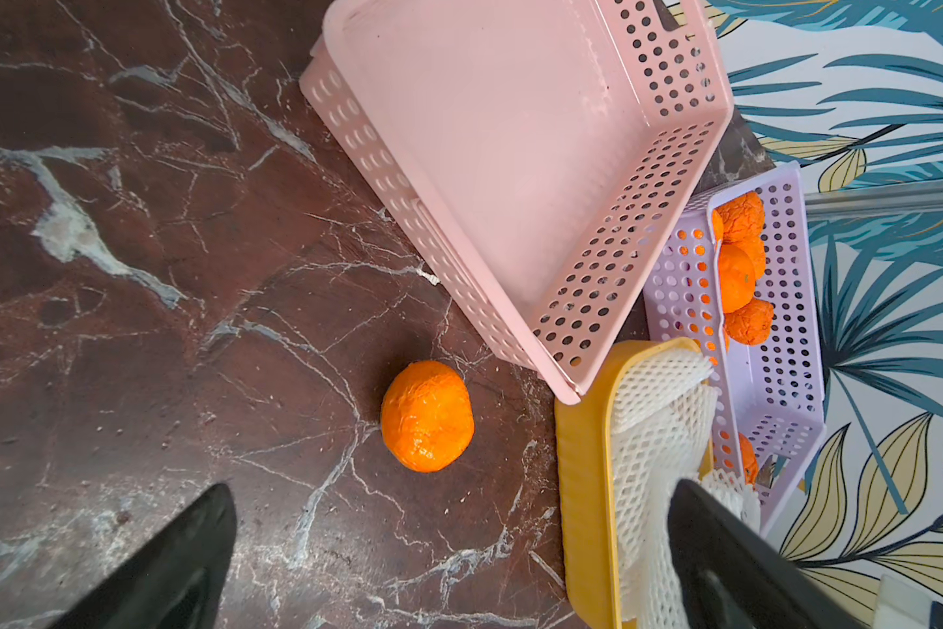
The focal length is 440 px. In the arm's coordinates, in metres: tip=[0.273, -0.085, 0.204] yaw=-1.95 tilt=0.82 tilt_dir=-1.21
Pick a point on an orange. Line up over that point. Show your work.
Orange: at (428, 417)
Going straight down, the gripper lands at: (237, 362)
Offset right in the picture ≈ 0.097 m
Offset up in the picture ≈ -0.036 m
Picture right, in the arm's axes = (cos(yaw), sin(yaw)) = (cos(-1.95), sin(-1.95)) = (-0.370, -0.929)
Picture up, in the arm's axes = (-sin(yaw), cos(yaw)) = (0.929, -0.370)
Move = offset right × picture right + offset up × picture up = 0.097 × (-0.370, -0.929) + (-0.036) × (0.929, -0.370) = (-0.069, -0.077) m
Target = tip + move = (0.273, -0.085) + (-0.069, -0.077) = (0.204, -0.162) m
Length of the move = √((-0.069)² + (-0.077)²) = 0.103 m
Already lined up (within 0.02 m)? 0.103 ≥ 0.02, so no
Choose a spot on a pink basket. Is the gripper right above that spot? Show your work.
Pink basket: at (528, 118)
Going straight down, the gripper lands at: (237, 362)
Offset right in the picture ≈ 0.222 m
Offset up in the picture ≈ 0.170 m
Picture right, in the arm's axes = (cos(yaw), sin(yaw)) = (cos(-1.95), sin(-1.95)) = (-0.370, -0.929)
Picture up, in the arm's axes = (-sin(yaw), cos(yaw)) = (0.929, -0.370)
Move = offset right × picture right + offset up × picture up = 0.222 × (-0.370, -0.929) + 0.170 × (0.929, -0.370) = (0.076, -0.269) m
Target = tip + move = (0.273, -0.085) + (0.076, -0.269) = (0.349, -0.354) m
Length of the move = √(0.076² + (-0.269)²) = 0.280 m
Lined up (within 0.02 m)? 0.280 ≥ 0.02, so no
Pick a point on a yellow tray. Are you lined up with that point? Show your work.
Yellow tray: at (584, 452)
Going straight down, the gripper lands at: (237, 362)
Offset right in the picture ≈ 0.245 m
Offset up in the picture ≈ -0.089 m
Picture right, in the arm's axes = (cos(yaw), sin(yaw)) = (cos(-1.95), sin(-1.95)) = (-0.370, -0.929)
Picture up, in the arm's axes = (-sin(yaw), cos(yaw)) = (0.929, -0.370)
Move = offset right × picture right + offset up × picture up = 0.245 × (-0.370, -0.929) + (-0.089) × (0.929, -0.370) = (-0.173, -0.195) m
Target = tip + move = (0.273, -0.085) + (-0.173, -0.195) = (0.100, -0.280) m
Length of the move = √((-0.173)² + (-0.195)²) = 0.261 m
Lined up (within 0.02 m)? 0.261 ≥ 0.02, so no
